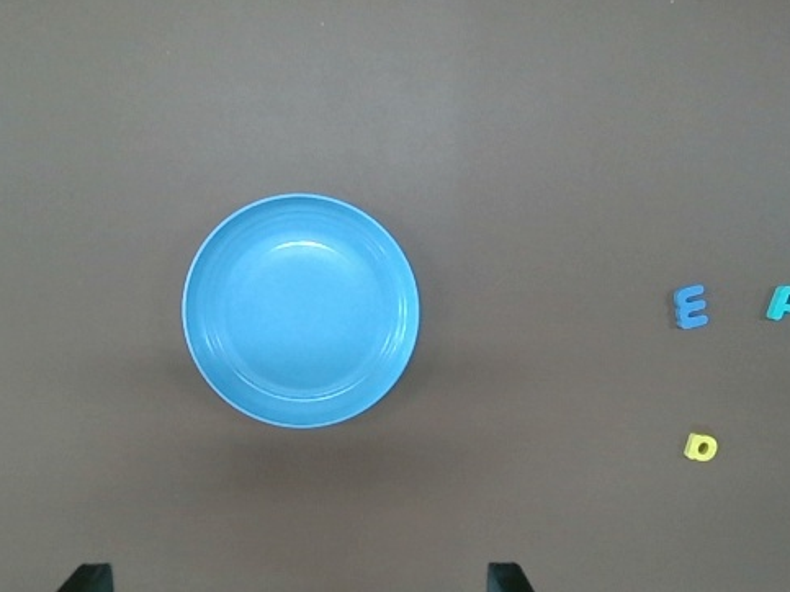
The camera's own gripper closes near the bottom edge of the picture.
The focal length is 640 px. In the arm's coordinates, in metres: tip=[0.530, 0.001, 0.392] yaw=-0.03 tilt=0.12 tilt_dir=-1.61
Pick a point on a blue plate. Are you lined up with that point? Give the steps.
Blue plate: at (301, 306)
Where the gripper would land: (330, 316)
Offset right in the picture ~ -0.024 m
Offset up in the picture ~ 0.008 m
Picture right, in the arm's axes = (cos(yaw), sin(yaw)) = (cos(-0.03), sin(-0.03)) = (1.000, -0.030)
Picture up, in the arm's axes = (-sin(yaw), cos(yaw)) = (0.030, 1.000)
Move = offset right * picture right + offset up * picture up = -0.024 * (1.000, -0.030) + 0.008 * (0.030, 1.000) = (-0.024, 0.009) m
New position = tip + move = (0.530, 0.001) + (-0.024, 0.009) = (0.506, 0.010) m
Distance to move = sqrt((-0.024)**2 + 0.009**2) = 0.026 m
Lined up (within 0.02 m)? 0.026 >= 0.02, so no
